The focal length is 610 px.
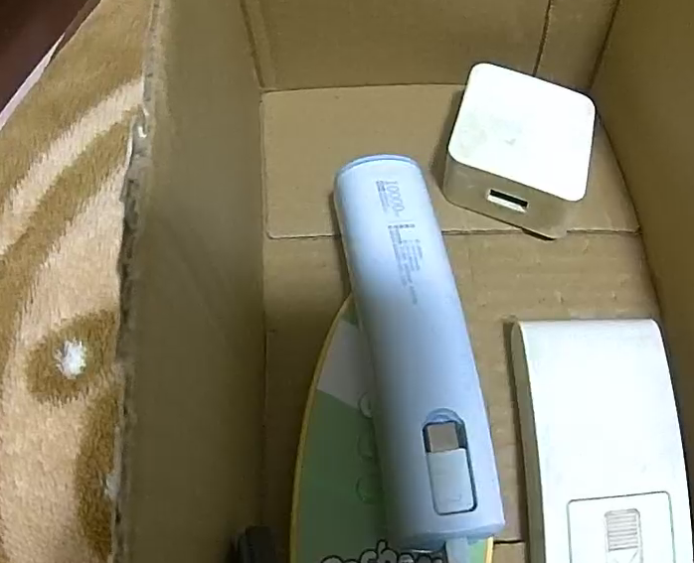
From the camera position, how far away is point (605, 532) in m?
0.144

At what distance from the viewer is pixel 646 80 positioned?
181mm

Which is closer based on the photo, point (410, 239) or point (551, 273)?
point (410, 239)

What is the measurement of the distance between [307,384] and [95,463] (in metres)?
0.072

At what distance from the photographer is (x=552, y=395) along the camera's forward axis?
6.42 inches

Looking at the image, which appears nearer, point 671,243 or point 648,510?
point 648,510

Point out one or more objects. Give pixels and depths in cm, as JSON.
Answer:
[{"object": "cardboard box", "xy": [404, 38], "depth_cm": 20.6}]

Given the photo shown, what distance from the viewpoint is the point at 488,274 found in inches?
7.53

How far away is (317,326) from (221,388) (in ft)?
0.228

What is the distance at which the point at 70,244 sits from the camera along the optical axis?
213 millimetres

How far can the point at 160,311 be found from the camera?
0.272 ft

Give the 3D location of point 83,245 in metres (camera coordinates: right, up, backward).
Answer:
(-0.096, 0.015, -0.212)

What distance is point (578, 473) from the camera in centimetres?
15.2

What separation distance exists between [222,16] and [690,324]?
0.161 meters

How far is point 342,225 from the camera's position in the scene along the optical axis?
17.6 centimetres

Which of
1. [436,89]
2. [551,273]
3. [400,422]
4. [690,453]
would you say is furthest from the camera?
[436,89]

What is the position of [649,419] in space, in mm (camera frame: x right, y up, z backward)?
(89, -35, -159)

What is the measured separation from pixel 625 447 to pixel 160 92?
5.71 inches
